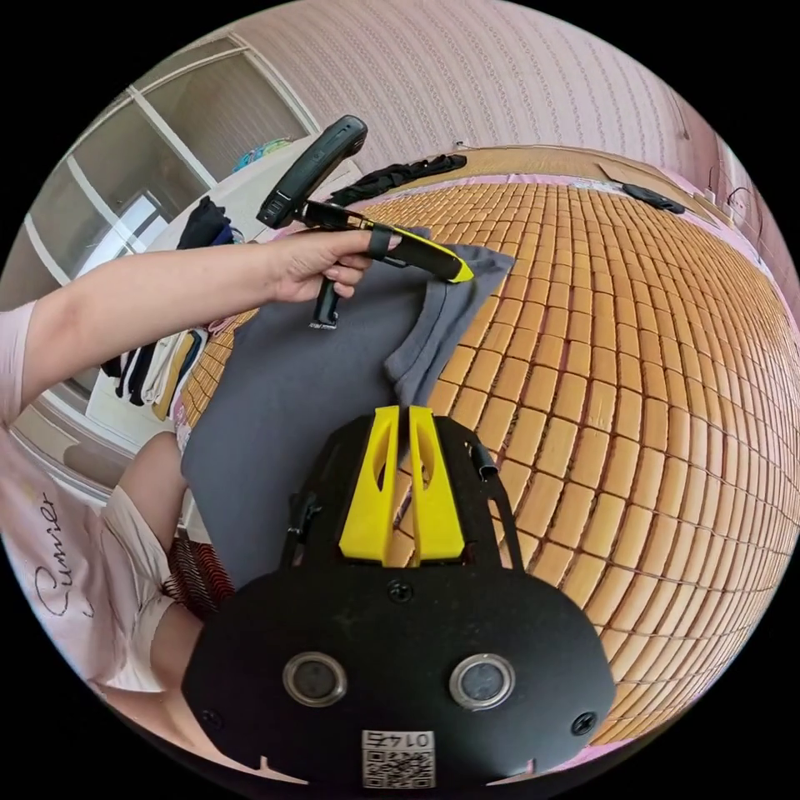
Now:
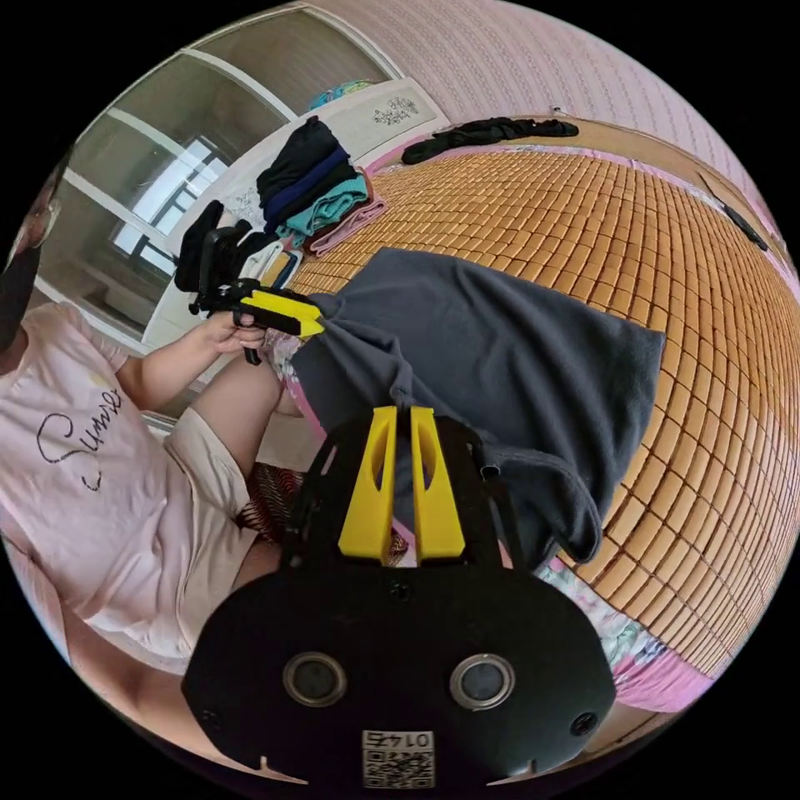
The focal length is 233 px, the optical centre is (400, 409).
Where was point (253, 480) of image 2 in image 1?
[173, 555]
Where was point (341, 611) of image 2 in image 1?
on the gripper
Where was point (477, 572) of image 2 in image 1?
on the gripper
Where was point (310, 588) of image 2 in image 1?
on the gripper
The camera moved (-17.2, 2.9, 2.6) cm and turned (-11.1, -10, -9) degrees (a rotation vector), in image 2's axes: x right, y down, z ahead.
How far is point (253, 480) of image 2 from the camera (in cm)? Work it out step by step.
In image 1: (173, 555)
Lens distortion: too large to triangulate
Estimated depth ≈ 43.6 cm
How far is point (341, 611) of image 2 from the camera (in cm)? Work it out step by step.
In image 1: it moves with the camera, so can't triangulate
Estimated depth ≈ 4.0 cm
